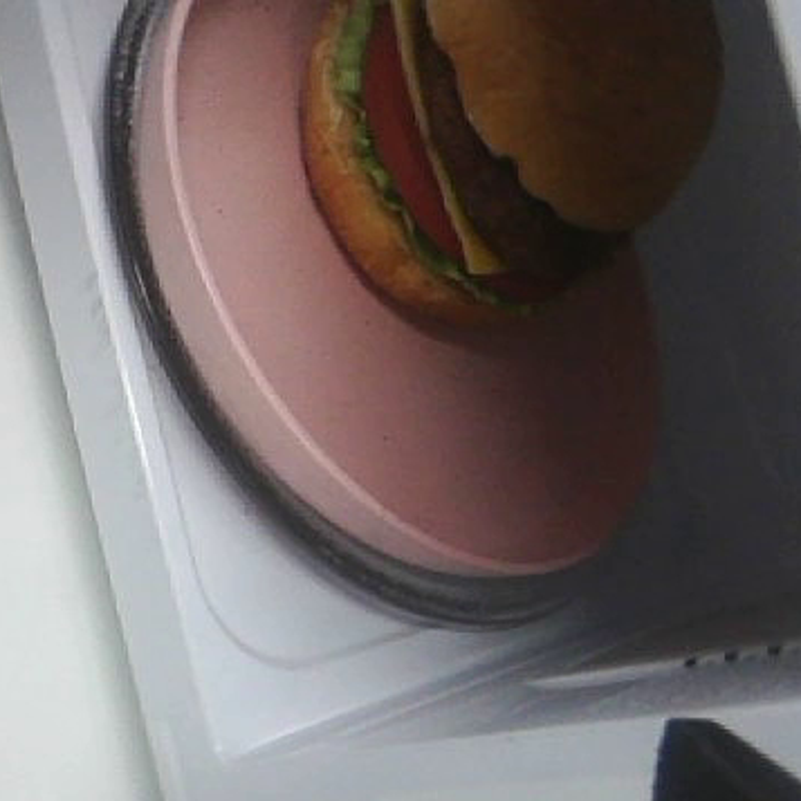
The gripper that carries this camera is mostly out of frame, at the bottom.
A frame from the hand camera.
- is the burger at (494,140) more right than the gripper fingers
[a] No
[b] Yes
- b
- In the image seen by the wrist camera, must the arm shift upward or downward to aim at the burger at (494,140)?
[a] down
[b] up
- b
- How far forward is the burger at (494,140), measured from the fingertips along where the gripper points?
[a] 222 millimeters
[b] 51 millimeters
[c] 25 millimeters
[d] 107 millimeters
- a
